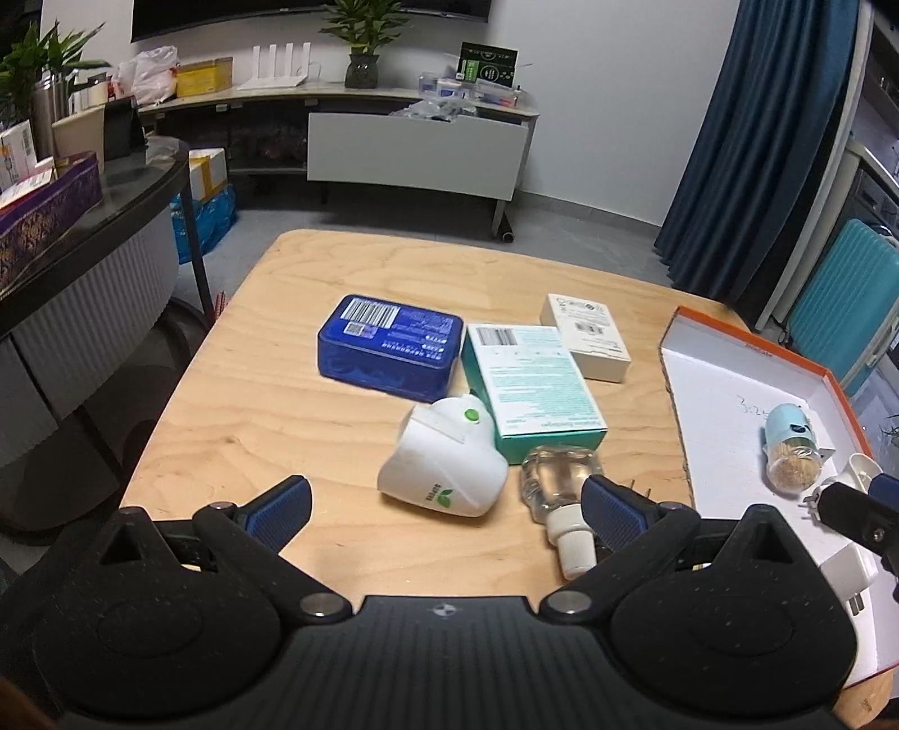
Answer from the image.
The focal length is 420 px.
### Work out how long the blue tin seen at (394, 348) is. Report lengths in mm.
Around 90 mm long.

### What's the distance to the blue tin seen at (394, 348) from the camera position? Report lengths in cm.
Maybe 26.4 cm.

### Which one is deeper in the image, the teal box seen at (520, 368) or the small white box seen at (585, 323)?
I think the small white box.

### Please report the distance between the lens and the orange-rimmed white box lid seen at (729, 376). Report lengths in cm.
About 35.8 cm from the camera.

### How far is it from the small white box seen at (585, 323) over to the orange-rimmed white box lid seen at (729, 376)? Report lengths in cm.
My estimate is 17.9 cm.

